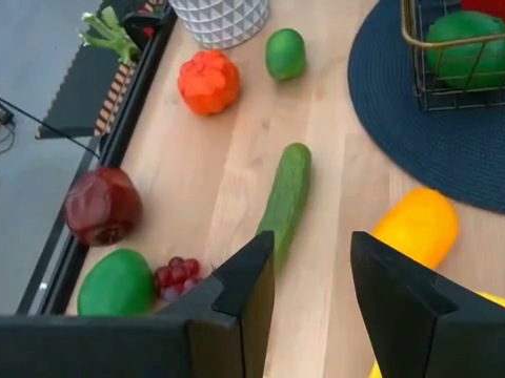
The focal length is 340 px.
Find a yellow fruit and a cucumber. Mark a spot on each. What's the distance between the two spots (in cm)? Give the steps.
Yellow fruit: at (418, 227), depth ≈ 26.6 cm
Cucumber: at (286, 197), depth ≈ 32.6 cm
Gap in the image plane ≈ 10.4 cm
Depth gap = 32.6 − 26.6 = 6.0 cm
Total distance = √(gap in the image plane² + depth gap²) = √(10.4² + 6.0²) = 12.0 cm
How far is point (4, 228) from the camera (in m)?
1.731
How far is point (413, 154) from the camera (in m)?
0.340
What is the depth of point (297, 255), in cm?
33.5
